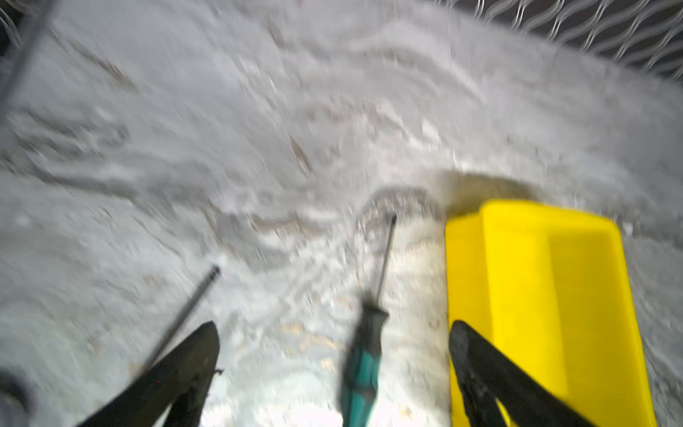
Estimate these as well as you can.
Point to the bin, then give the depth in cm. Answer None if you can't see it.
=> (x=536, y=296), 31 cm
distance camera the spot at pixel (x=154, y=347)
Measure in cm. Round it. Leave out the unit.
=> 22
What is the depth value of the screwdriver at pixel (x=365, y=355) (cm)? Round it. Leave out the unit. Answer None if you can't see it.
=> 23
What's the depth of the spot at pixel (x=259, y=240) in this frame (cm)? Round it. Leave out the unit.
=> 26
